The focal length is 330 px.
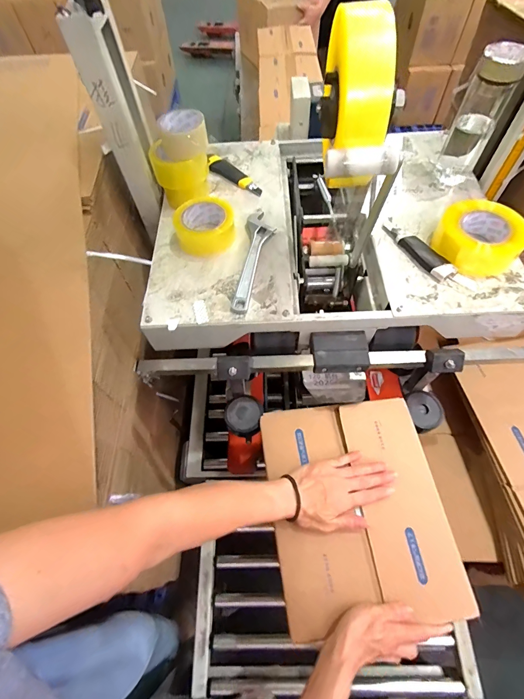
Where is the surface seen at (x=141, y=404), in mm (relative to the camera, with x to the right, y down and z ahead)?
(-296, 135, 806)

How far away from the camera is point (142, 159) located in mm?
656

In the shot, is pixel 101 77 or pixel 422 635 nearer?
pixel 422 635

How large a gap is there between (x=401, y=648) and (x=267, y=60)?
6.846 ft

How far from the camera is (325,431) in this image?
23.52 inches

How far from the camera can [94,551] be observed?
0.270 meters

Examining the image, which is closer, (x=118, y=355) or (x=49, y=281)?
(x=49, y=281)

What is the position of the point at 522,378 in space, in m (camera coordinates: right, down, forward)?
(0.645, 0.072, 0.814)

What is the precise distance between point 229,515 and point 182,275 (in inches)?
16.40

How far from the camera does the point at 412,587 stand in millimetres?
490

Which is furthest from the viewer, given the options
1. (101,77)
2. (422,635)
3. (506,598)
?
(506,598)

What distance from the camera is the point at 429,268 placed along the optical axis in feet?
1.958

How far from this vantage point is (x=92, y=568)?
26.3cm

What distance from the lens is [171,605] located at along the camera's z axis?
1240 millimetres

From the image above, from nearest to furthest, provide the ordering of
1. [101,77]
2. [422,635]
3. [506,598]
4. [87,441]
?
1. [87,441]
2. [422,635]
3. [101,77]
4. [506,598]

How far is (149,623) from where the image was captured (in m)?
0.815

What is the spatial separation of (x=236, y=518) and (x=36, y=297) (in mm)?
428

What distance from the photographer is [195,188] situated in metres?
0.683

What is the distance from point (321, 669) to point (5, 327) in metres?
0.623

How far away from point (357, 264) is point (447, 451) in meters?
0.521

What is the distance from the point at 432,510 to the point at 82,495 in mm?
510

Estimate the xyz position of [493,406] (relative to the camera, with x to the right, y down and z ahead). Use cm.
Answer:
(57.1, 13.9, 81.2)

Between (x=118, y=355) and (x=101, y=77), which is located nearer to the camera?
(x=101, y=77)
